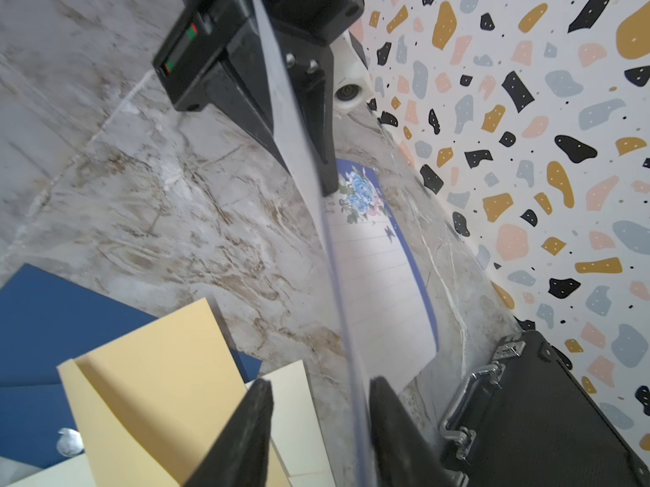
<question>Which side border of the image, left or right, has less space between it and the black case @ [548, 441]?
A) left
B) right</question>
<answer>B)</answer>
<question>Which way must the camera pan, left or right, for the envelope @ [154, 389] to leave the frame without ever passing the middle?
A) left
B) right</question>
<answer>B)</answer>
